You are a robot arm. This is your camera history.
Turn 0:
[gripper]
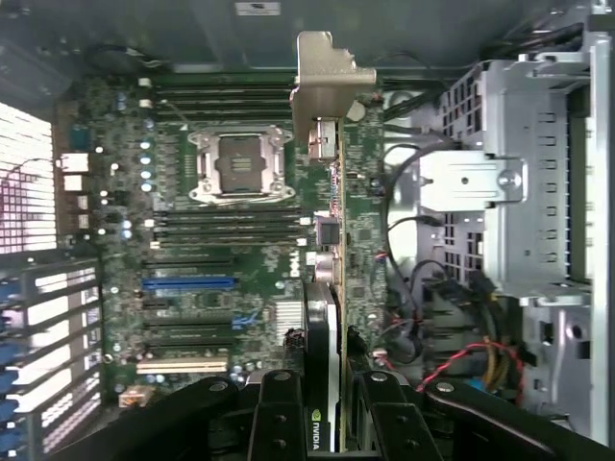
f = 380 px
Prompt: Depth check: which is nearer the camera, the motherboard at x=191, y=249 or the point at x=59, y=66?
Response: point at x=59, y=66

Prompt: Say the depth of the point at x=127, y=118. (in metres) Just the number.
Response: 0.369

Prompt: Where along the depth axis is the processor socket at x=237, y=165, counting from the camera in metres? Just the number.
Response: 0.372

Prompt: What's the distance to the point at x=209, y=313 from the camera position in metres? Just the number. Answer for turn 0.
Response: 0.378

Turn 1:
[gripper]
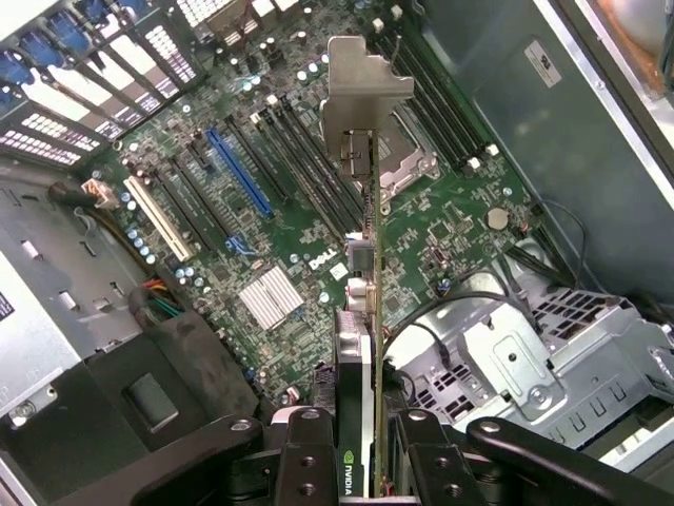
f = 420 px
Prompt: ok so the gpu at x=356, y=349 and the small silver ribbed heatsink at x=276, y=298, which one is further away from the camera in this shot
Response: small silver ribbed heatsink

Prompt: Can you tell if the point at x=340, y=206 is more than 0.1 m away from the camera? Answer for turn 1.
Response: yep

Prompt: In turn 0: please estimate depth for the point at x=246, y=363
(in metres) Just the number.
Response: 0.380

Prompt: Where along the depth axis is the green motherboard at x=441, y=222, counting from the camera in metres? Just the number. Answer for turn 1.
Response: 0.378

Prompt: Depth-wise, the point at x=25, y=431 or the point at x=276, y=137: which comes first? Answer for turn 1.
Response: point at x=25, y=431

